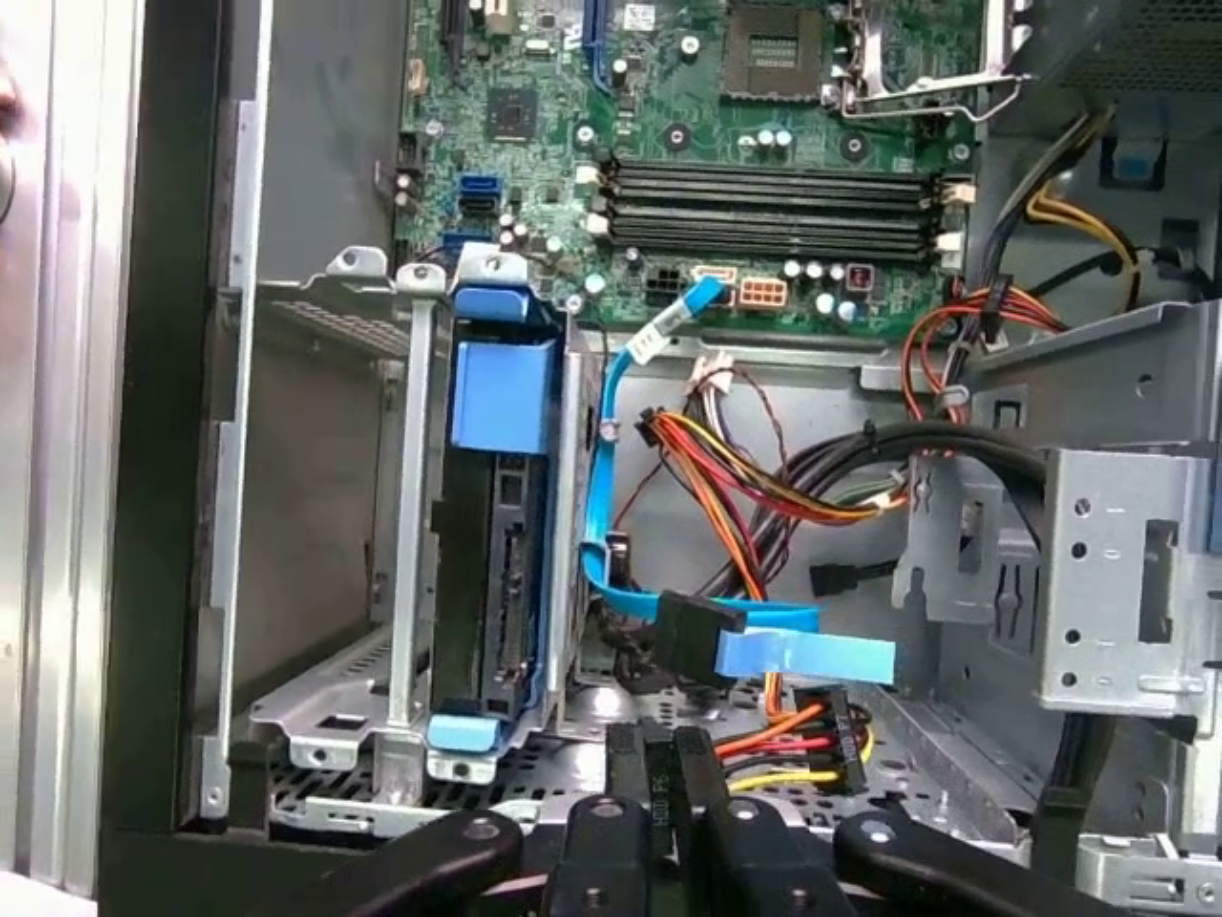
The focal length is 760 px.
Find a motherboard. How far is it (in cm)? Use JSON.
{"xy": [646, 148], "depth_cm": 32.2}
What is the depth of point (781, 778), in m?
0.16
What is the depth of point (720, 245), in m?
0.31
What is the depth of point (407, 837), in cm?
10.1
